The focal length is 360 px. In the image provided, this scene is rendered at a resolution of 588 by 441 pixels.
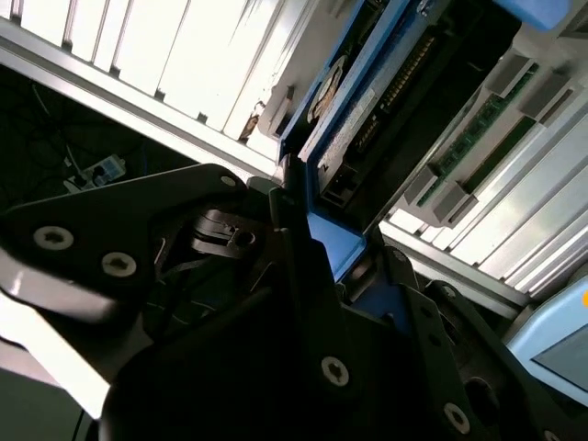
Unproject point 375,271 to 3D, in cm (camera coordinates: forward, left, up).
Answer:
(12.4, -2.8, -1.8)

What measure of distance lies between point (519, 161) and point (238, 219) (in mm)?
320

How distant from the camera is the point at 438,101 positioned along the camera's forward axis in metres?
0.116

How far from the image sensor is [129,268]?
0.068m

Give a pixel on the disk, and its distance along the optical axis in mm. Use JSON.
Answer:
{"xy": [367, 110], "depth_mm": 127}

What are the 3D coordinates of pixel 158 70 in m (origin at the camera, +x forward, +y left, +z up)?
(0.301, 0.112, 0.124)

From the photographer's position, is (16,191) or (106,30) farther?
(16,191)

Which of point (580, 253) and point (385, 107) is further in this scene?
point (580, 253)

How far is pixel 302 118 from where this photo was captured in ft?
0.698

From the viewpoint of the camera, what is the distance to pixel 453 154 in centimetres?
30.7

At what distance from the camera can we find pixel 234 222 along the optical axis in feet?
0.350

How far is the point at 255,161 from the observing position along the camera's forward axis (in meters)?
0.340

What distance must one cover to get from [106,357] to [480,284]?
0.426 metres

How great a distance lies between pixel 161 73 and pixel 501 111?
10.77 inches

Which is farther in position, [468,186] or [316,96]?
[468,186]

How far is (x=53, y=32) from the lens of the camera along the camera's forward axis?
28.8 cm

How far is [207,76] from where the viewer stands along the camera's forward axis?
0.302 m
